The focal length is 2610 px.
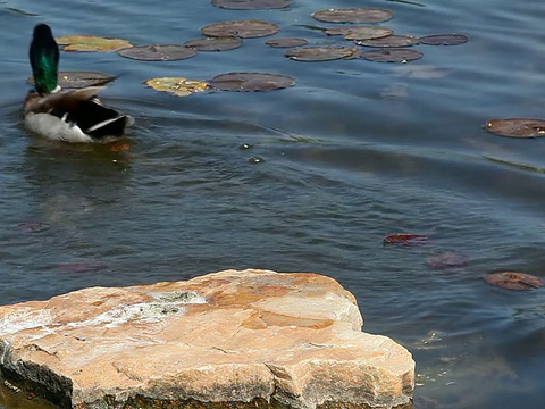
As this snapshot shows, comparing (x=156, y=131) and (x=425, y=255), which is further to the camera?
(x=156, y=131)

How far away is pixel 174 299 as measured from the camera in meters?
9.95

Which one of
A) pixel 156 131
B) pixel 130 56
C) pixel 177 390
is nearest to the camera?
pixel 177 390

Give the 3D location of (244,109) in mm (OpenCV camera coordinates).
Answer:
(-185, -631, 17390)

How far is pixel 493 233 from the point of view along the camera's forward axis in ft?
43.1

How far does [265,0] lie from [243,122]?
598 cm

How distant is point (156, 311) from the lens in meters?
9.73

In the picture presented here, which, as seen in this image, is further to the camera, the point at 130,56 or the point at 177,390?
the point at 130,56

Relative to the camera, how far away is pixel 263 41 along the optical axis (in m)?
20.5

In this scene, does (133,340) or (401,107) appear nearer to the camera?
(133,340)

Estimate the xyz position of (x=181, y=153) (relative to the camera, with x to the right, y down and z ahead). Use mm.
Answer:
(-548, -303, 15661)

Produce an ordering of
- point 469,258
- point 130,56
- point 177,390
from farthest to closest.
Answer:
point 130,56 → point 469,258 → point 177,390

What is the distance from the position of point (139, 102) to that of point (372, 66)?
217 cm

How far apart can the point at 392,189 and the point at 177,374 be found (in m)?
6.03

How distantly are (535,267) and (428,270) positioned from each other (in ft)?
1.71

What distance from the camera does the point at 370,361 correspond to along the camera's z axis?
877 centimetres

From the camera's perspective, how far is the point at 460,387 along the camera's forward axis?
31.8 feet

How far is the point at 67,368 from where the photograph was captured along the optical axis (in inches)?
345

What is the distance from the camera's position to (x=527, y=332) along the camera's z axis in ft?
35.0

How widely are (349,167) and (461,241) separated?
2.52 m

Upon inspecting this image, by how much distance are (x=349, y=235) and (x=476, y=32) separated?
8074 millimetres

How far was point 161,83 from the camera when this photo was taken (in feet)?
60.3

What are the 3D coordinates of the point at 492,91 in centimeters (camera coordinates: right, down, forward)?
(153, -79, 1818)
